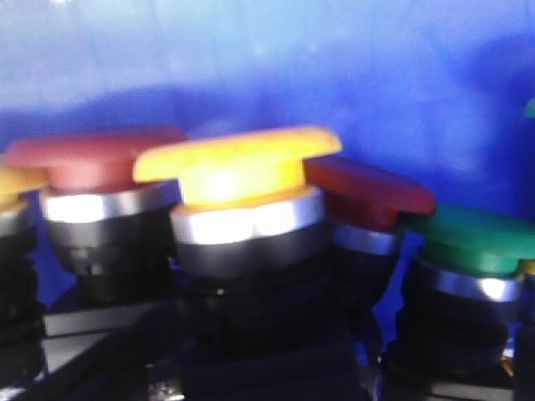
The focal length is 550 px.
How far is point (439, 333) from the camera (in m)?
0.13
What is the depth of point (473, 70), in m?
0.15
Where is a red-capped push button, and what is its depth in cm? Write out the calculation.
Position in the image: (93, 162)
Edges: (94, 131), (100, 192)
Span in pixels = sqrt((100 - 94)^2 + (192 - 131)^2) = 61 px
Real span ≈ 1.3 cm
Distance from the camera = focal length * real span / span in pixels = 550 * 1.3 / 61 = 11.7 cm
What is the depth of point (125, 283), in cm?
12.2
